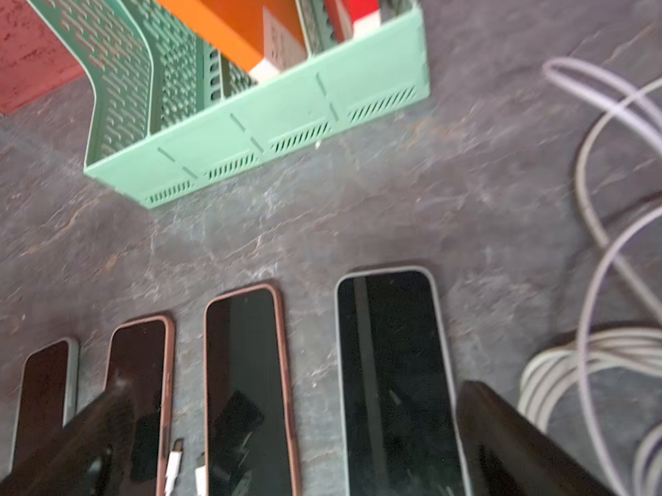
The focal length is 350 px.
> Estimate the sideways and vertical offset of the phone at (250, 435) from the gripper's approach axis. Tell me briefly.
Move 3.1 centimetres to the left and 17.0 centimetres down.
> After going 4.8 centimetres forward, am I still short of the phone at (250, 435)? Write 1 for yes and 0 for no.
1
